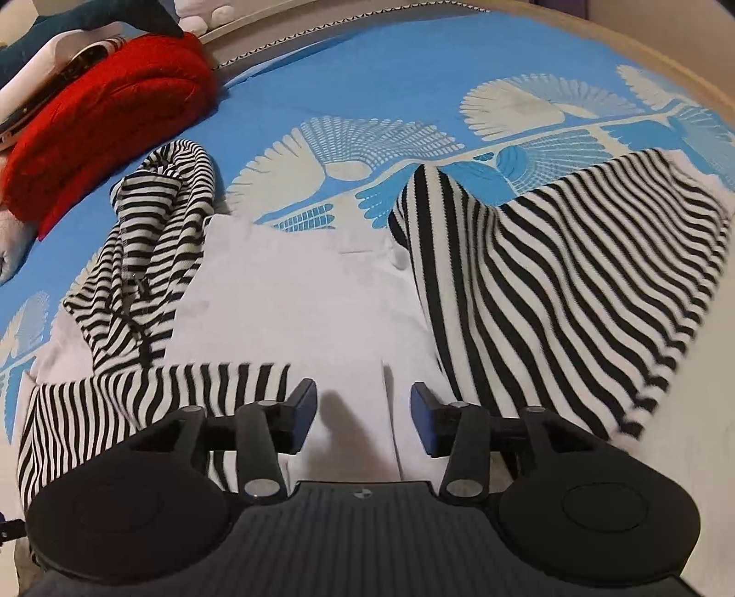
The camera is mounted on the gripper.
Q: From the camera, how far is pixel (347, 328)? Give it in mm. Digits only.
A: 218
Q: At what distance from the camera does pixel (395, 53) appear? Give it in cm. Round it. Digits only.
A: 50
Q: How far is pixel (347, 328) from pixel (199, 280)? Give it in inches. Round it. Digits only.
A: 5
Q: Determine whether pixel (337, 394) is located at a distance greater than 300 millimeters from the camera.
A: no
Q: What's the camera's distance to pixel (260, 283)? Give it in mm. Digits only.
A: 247
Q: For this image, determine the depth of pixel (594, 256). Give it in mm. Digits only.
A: 199
